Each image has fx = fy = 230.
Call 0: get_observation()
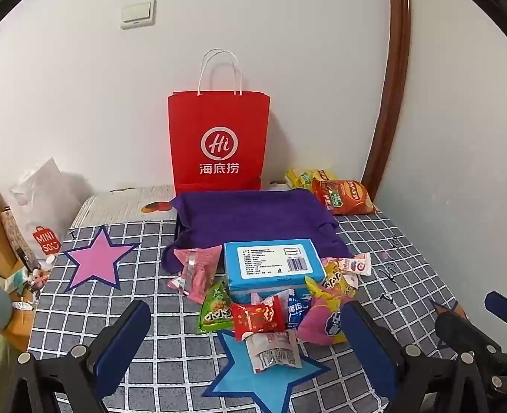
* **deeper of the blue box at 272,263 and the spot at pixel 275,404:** The blue box at 272,263
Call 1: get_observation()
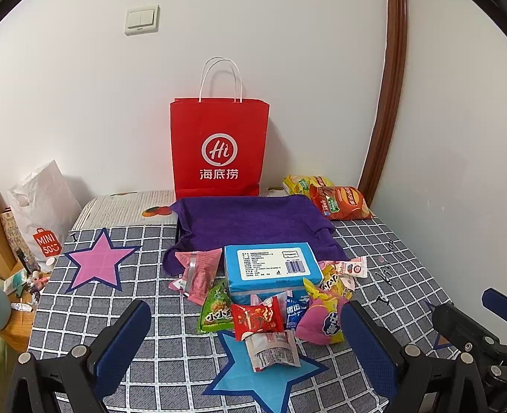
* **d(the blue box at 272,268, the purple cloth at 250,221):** 21.3 centimeters
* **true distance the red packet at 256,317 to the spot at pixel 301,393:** 13.0 centimeters
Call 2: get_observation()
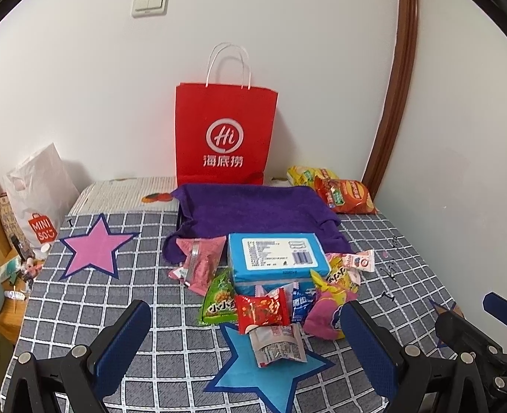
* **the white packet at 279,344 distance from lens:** 25.2 centimeters
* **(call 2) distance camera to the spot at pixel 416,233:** 62.9 centimeters
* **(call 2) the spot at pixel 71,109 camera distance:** 43.8 centimeters
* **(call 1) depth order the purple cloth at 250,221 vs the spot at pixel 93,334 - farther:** The purple cloth at 250,221
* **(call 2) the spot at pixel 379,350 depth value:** 6.3 centimeters
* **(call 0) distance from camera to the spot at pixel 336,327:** 26.2 centimeters
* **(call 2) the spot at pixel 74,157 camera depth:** 51.3 centimeters
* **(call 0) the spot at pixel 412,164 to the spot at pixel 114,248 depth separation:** 22.7 centimeters
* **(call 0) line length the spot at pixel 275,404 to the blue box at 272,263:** 21.2 centimeters
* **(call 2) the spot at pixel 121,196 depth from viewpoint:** 51.8 centimeters
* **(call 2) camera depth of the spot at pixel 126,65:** 43.8 centimeters
